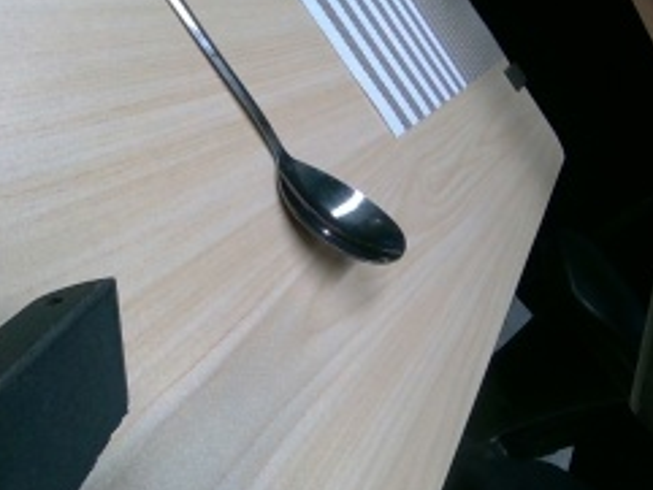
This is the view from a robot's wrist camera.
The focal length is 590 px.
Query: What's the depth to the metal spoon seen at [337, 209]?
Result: Approx. 0.197 m.
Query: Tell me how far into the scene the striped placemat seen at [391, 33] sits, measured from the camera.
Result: Approx. 0.341 m.
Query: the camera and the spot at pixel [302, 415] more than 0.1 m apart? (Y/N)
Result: Y.
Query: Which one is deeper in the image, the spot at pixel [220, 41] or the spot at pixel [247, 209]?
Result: The spot at pixel [220, 41].
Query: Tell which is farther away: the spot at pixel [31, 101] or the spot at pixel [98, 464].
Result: The spot at pixel [31, 101].
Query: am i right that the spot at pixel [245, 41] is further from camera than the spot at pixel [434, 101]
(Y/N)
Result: N.
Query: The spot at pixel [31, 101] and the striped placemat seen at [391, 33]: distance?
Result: Approx. 0.242 m.
